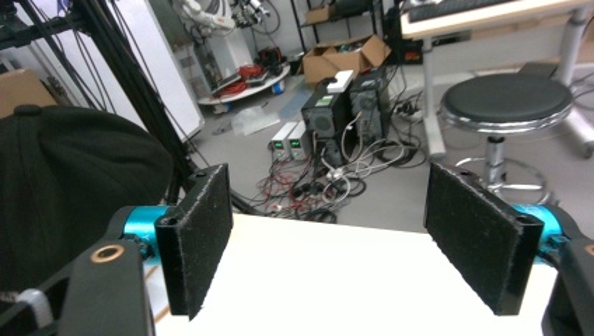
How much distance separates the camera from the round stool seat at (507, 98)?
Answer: approx. 2.8 feet
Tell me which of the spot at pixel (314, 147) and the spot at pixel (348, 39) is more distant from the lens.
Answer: the spot at pixel (348, 39)
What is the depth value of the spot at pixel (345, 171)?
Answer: approx. 5.3 feet
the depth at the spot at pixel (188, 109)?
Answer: approx. 7.7 feet
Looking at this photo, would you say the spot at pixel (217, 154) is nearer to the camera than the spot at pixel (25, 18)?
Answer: no
